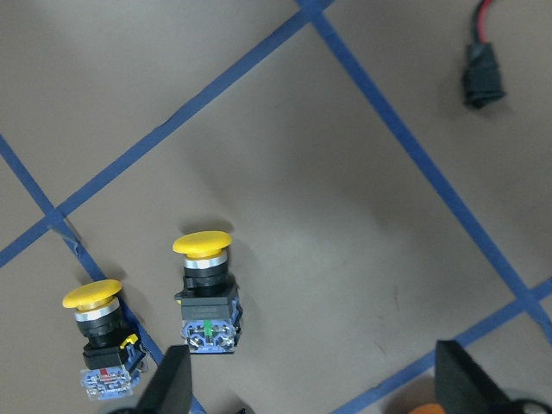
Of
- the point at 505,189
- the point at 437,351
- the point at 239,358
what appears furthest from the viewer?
the point at 239,358

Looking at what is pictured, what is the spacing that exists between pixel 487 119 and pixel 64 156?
0.295 metres

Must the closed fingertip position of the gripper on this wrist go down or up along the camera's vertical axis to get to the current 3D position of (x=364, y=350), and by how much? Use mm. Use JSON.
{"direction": "down", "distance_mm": 43}

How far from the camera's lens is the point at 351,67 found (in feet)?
0.871

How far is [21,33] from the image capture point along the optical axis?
0.286 m

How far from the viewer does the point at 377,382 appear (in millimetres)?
285

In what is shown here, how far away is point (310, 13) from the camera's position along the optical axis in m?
0.265

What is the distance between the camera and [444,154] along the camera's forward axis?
10.42 inches

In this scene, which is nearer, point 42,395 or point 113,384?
point 113,384

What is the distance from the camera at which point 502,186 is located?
263 mm

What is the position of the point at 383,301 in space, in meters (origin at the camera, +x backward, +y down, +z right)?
(-0.279, 0.065, 0.073)

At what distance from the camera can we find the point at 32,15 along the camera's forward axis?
28.4 cm

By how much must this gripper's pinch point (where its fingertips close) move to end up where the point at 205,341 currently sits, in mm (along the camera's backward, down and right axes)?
(-104, 31, -60)

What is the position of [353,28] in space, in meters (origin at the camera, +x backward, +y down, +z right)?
(-0.263, -0.119, 0.049)

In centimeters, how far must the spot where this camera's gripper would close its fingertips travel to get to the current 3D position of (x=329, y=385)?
14.9

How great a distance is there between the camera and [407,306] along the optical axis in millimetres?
278

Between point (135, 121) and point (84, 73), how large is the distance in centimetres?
5.0

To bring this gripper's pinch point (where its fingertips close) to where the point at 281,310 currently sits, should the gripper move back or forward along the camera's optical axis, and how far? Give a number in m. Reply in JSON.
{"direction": "forward", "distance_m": 0.128}

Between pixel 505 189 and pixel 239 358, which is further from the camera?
pixel 239 358

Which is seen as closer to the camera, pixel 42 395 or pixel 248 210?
pixel 248 210

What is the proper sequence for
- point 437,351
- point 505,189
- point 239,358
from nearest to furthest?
point 437,351, point 505,189, point 239,358

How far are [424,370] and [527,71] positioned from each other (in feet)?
0.692

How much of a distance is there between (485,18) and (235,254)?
22.7 centimetres

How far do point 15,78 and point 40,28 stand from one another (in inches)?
1.58

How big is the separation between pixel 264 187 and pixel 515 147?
16.7cm

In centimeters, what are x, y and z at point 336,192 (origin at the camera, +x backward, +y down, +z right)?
(-27.5, -1.1, 4.0)

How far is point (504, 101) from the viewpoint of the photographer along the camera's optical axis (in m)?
0.258
